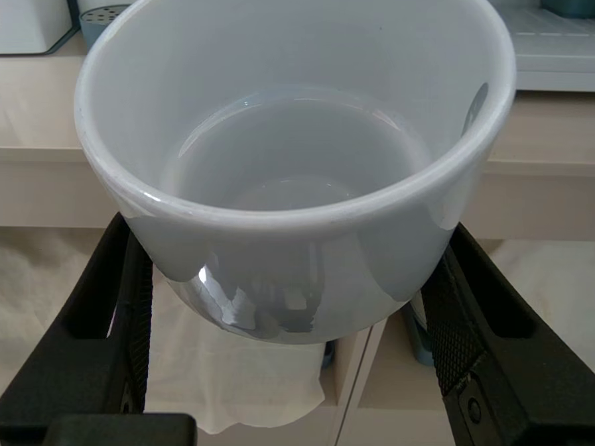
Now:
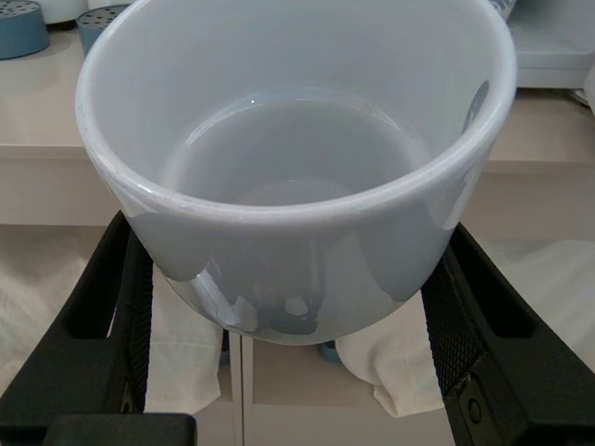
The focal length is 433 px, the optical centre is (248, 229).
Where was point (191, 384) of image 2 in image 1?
[298, 389]
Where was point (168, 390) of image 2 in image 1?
[273, 395]
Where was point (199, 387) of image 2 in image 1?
[305, 392]
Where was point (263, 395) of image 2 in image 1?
[366, 400]
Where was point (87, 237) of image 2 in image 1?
hidden
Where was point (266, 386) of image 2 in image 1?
[366, 390]
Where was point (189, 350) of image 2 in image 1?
[294, 354]
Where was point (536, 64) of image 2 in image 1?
out of view
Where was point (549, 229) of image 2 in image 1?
out of view
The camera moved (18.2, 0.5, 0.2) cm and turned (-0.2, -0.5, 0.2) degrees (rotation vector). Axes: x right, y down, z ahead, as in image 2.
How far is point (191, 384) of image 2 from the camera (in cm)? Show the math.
Match in image 1: (298, 389)
Lens distortion: small
Without the rotation = (298, 389) rotated by (0.2, 0.5, -0.2) degrees = (302, 387)
Disparity in x = 302 − 191 = 111 px
Pixels from centre = 302 − 248 = 54 px
Depth = (focal length × move right − pixels from centre × move ahead) ÷ disparity = (433 × 18.2 − 54 × 0.2) ÷ 111 = (7880.6 − 10.8) ÷ 111 = 7869.8 ÷ 111 = 70.9 cm
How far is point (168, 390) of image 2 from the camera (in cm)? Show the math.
Match in image 1: (273, 395)
Lens distortion: small
Without the rotation = (273, 395) rotated by (0.2, 0.5, -0.2) degrees = (277, 393)
Disparity in x = 277 − 168 = 109 px
Pixels from centre = 277 − 248 = 29 px
Depth = (focal length × move right − pixels from centre × move ahead) ÷ disparity = (433 × 18.2 − 29 × 0.2) ÷ 109 = (7880.6 − 5.8) ÷ 109 = 7874.8 ÷ 109 = 72.2 cm
